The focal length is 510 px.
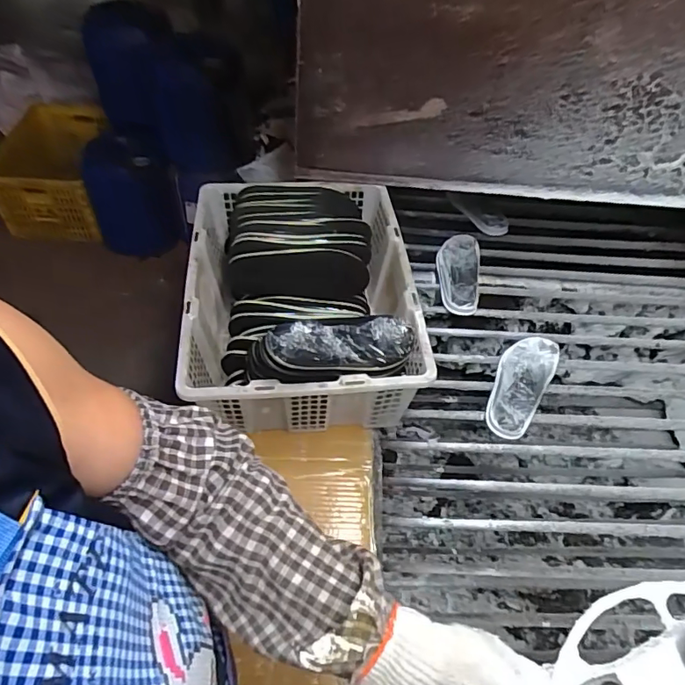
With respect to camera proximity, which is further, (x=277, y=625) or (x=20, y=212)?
(x=20, y=212)

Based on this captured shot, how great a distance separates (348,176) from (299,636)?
80.7 centimetres

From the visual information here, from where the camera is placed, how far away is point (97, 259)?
2157 mm

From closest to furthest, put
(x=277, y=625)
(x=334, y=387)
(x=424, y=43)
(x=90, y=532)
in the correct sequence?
(x=90, y=532) < (x=277, y=625) < (x=334, y=387) < (x=424, y=43)

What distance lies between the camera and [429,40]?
32.21 inches

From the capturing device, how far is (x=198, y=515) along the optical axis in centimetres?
41.1

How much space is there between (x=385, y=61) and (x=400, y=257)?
1.064 feet

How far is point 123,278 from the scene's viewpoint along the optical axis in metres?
2.161

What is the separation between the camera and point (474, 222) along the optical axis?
1250 mm

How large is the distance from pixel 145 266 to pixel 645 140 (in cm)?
183.2

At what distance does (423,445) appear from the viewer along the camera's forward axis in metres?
0.863

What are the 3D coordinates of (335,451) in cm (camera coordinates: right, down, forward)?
(-1.2, 17.0, 78.8)

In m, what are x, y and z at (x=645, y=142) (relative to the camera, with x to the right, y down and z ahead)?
(0.561, -0.370, 0.940)

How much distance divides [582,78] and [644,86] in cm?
11.0

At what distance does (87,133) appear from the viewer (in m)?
2.349

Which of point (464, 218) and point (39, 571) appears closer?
point (39, 571)

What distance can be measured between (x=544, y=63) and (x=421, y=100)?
21.0cm

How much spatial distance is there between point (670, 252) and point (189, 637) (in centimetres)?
137.4

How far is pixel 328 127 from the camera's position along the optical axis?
927mm

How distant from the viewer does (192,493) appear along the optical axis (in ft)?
1.263

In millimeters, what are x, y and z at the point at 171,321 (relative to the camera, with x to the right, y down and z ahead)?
(-732, -88, 2172)

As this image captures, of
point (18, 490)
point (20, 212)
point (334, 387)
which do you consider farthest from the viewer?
point (20, 212)

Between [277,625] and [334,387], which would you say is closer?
[277,625]
